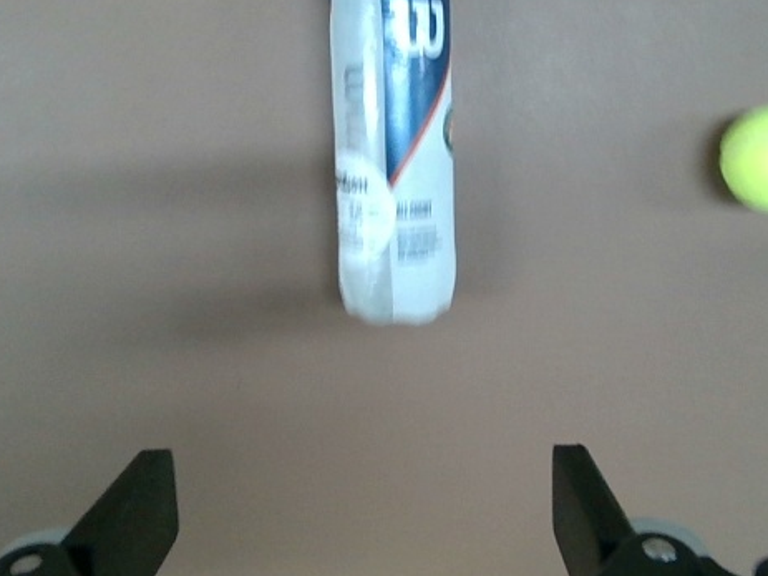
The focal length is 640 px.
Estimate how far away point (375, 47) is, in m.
0.353
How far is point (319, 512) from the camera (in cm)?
48.7
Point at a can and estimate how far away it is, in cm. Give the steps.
Position in the image: (390, 4)
Edge pixels: (336, 141), (452, 139)
Span in the image = √((452 - 336)² + (141 - 139)²) = 116 px
Physical span ≈ 6.8 cm
Distance from the camera = focal length × physical span / span in the image = 640 × 6.8 / 116 = 37.5 cm
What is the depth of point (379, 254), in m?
0.377
